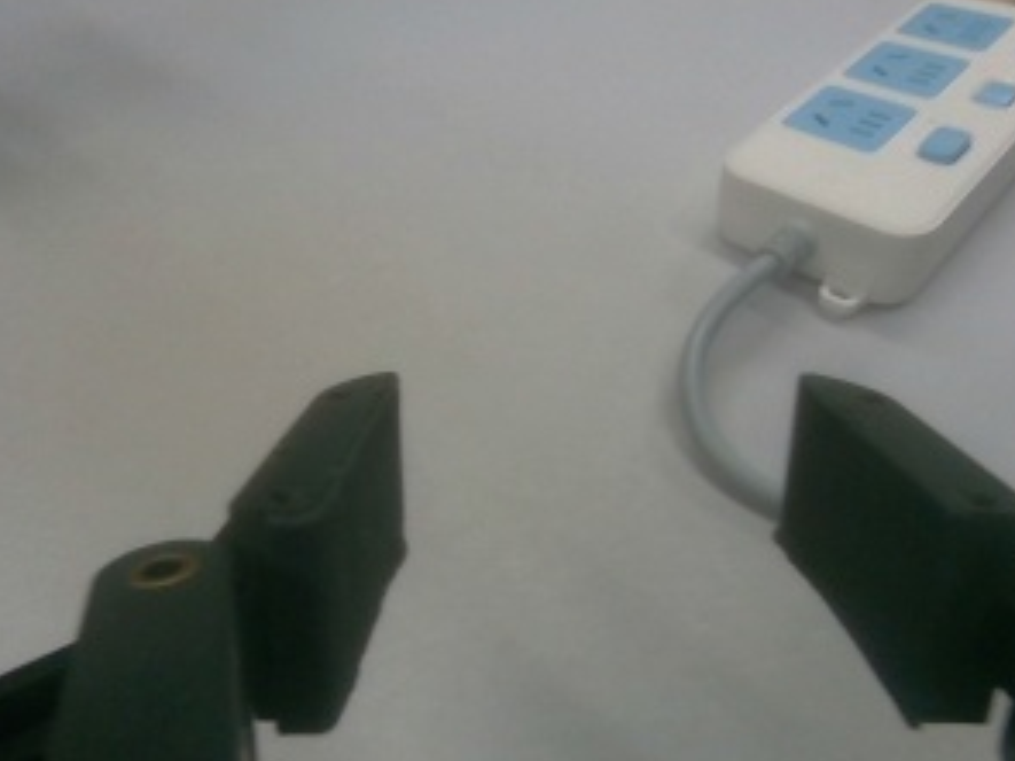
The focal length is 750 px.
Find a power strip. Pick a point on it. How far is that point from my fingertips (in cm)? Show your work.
Where the fingertips would meet: pixel (587, 418), depth ≈ 11.2 cm
Power strip: pixel (875, 167), depth ≈ 23.3 cm
Ahead = object depth - fingertip depth = 23.3 - 11.2 = 12.1 cm
Right of the fingertips ≈ 10.0 cm
Down from the fingertips ≈ -7.2 cm
Total distance = sqrt(ahead^2 + right^2 + down^2) = sqrt(12.1^2 + 10.0^2 + (-7.2)^2) = 17.3 cm
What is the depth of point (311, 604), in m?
0.07
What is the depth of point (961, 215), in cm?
23.0
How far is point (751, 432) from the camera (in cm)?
21.0
